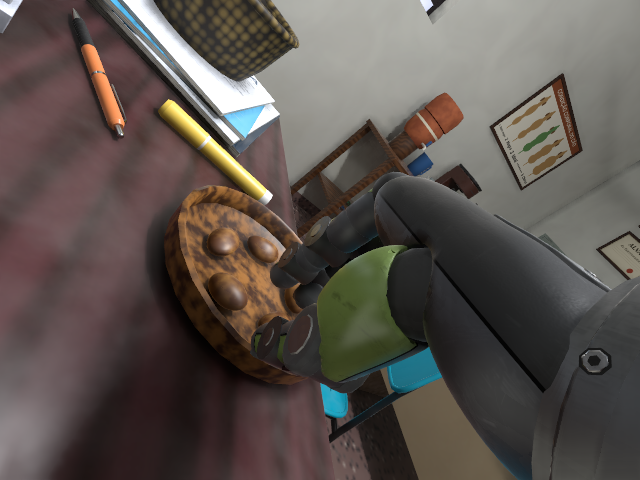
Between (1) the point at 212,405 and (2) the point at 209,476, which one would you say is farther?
(1) the point at 212,405

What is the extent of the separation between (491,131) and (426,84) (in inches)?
28.46

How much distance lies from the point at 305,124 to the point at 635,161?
3.09 metres

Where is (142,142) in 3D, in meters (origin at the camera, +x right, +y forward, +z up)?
(-0.130, 0.266, 0.072)

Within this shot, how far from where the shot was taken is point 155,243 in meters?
0.22

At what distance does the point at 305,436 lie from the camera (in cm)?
22.0

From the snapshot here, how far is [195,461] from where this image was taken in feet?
0.52

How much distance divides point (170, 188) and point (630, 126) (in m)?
3.86

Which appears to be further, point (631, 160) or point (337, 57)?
point (631, 160)

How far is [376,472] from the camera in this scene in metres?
1.56

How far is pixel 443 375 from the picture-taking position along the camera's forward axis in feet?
0.25

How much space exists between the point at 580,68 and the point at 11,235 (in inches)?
125.94

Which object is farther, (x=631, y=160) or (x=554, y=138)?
(x=631, y=160)

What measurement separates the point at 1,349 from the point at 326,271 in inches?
5.08

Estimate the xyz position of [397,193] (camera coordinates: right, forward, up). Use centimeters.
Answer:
(2.5, 11.8, 1.5)

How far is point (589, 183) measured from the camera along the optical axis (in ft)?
10.96

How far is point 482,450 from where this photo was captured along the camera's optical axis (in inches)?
48.11

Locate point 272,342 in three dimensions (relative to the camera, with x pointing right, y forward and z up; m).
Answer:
(-0.018, 0.138, -0.039)

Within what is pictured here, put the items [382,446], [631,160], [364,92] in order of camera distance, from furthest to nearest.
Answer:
[631,160] > [364,92] > [382,446]

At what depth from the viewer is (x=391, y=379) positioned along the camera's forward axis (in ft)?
2.54

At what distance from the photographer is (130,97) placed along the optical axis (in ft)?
0.95

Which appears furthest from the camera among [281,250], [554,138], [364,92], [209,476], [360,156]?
[554,138]

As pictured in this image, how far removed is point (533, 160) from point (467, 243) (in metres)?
3.41
